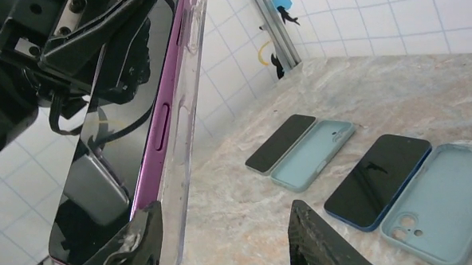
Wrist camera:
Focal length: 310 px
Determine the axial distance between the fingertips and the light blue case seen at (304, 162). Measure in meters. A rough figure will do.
0.33m

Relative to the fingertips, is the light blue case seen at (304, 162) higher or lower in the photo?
higher

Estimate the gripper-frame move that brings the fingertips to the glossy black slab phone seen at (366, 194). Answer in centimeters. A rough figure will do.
17cm to the right / 19cm down / 22cm forward

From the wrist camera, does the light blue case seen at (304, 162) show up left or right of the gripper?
right

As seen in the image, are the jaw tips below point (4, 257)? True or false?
false

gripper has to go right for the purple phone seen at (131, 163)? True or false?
false

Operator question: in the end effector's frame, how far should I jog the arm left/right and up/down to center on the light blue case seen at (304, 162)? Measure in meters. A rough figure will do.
0.13m to the right / 0.22m down

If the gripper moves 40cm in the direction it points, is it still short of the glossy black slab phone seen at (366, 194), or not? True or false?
false

